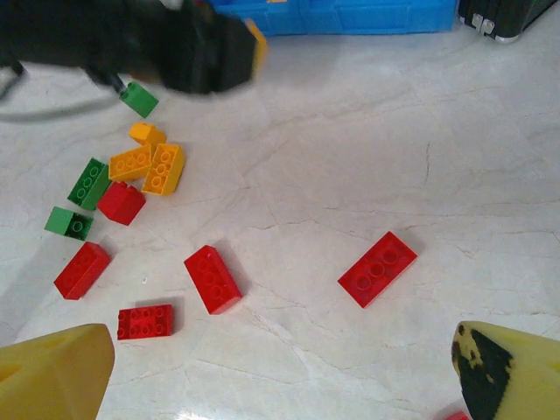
Looking down from my wrist, is the small red lego seen at 90,260 off to my left? Answer yes or no. yes
Along the gripper's pointing direction, how far is the fingertip plane from the small red lego seen at 90,260? 26.8 centimetres
